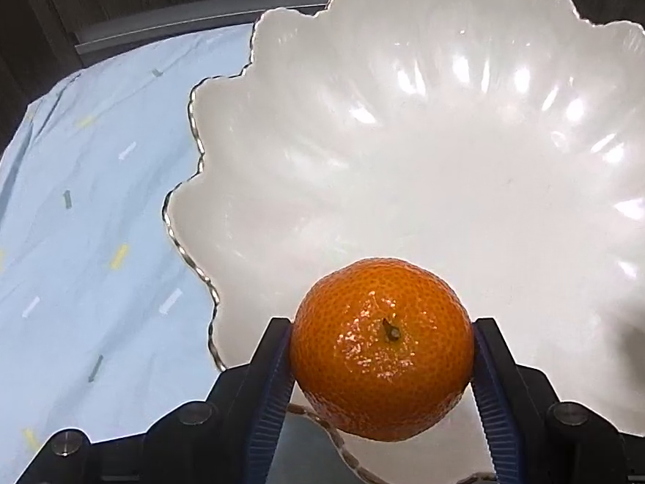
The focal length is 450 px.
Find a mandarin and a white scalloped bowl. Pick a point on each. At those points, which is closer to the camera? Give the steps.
Mandarin: pixel (380, 339), depth ≈ 9.7 cm
White scalloped bowl: pixel (506, 144), depth ≈ 26.7 cm
Depths: 9.7 < 26.7
Closer to the camera: mandarin
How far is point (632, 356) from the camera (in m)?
0.19
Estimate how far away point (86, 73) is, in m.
0.29
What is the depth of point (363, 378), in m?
0.09
